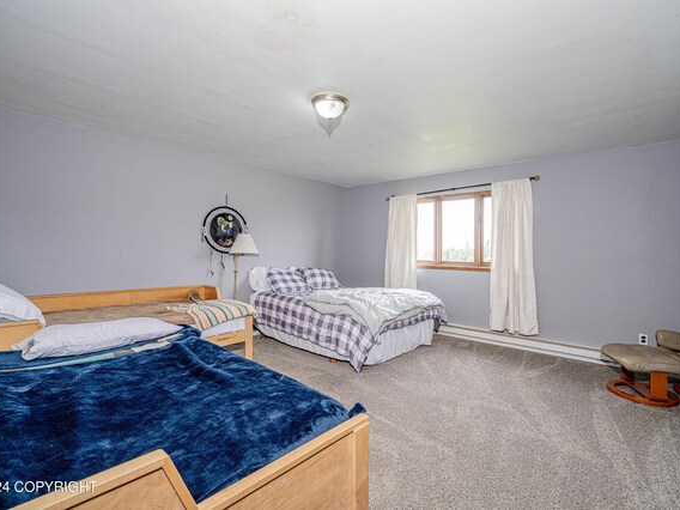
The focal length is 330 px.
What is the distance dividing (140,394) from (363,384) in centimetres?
199

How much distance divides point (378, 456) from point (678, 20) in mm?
2862

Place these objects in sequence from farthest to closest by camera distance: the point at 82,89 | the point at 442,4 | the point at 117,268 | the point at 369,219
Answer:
the point at 369,219 > the point at 117,268 > the point at 82,89 > the point at 442,4

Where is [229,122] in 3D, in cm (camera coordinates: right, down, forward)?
(-103, -123, 313)

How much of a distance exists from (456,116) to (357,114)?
87 cm

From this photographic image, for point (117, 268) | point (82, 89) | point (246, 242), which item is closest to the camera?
point (82, 89)

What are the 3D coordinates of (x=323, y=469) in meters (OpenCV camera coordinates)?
(-0.06, 0.77, 1.19)

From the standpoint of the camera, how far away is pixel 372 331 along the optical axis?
10.9ft

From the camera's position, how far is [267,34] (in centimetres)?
183

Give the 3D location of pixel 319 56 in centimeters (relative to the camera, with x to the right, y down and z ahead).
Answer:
(-12, -120, 202)

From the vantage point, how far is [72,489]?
2.16 ft

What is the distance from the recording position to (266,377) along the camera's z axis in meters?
1.68

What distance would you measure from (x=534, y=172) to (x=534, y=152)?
0.38m

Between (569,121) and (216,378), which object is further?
(569,121)

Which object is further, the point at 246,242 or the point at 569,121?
the point at 246,242

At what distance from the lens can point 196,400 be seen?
4.78 ft

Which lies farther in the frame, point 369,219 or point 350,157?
point 369,219

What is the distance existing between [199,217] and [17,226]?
161 centimetres

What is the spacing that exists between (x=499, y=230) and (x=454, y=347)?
5.39 ft

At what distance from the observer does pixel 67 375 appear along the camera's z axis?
1.72 metres

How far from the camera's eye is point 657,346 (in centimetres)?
316

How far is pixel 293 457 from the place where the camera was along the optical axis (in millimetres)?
1080

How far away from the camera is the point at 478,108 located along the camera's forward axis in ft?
8.80
